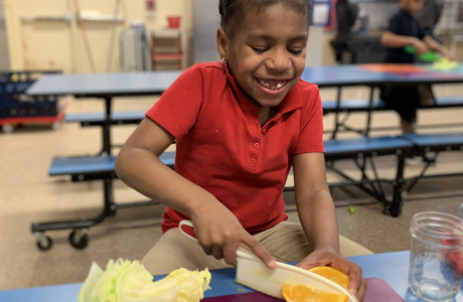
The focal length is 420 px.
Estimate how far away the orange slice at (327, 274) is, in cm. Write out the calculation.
Edge pixels: (310, 268), (347, 287)
Real size ~ 6.3 cm
Apparent size = sqrt((347 - 310)**2 + (287 - 268)**2) = 42 px
Depth = focal length * real size / apparent size = 420 * 6.3 / 42 = 63.0 cm
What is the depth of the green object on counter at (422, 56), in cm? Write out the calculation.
Edge pixels: (403, 48), (440, 58)
Real size ~ 25.7 cm
Apparent size = sqrt((440 - 403)**2 + (58 - 48)**2) = 38 px
Depth = focal length * real size / apparent size = 420 * 25.7 / 38 = 284.1 cm
